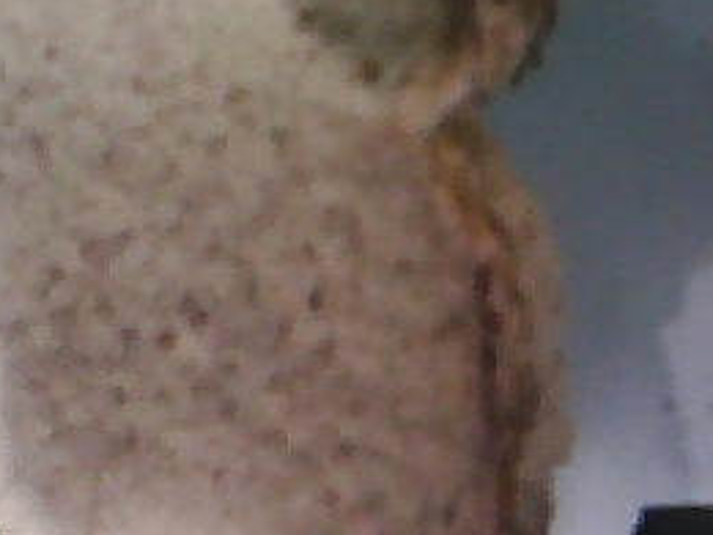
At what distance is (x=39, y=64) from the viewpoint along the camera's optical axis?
129mm

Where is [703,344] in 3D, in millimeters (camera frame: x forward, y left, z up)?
(143, -36, -8)

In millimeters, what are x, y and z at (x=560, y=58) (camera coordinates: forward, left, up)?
(142, -21, 22)

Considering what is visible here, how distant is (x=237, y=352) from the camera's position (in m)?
0.123

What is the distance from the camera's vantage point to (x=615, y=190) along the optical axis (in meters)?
0.143

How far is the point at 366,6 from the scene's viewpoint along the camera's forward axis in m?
0.107

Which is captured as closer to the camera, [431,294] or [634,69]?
[431,294]

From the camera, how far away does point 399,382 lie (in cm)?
11.3

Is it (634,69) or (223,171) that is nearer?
(223,171)

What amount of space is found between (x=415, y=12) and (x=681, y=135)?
4.5 cm

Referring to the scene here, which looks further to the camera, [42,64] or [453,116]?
[42,64]

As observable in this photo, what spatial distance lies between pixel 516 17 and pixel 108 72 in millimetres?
41

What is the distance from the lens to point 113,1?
12.1cm

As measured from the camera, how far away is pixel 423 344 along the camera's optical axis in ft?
0.364

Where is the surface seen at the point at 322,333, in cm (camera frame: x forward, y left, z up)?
(11.7, 0.3, -0.6)

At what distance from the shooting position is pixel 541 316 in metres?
0.110

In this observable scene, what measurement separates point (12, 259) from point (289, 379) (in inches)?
1.43

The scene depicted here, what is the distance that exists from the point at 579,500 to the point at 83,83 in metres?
0.072

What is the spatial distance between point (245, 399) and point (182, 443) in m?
0.010

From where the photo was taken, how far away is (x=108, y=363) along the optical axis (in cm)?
13.3
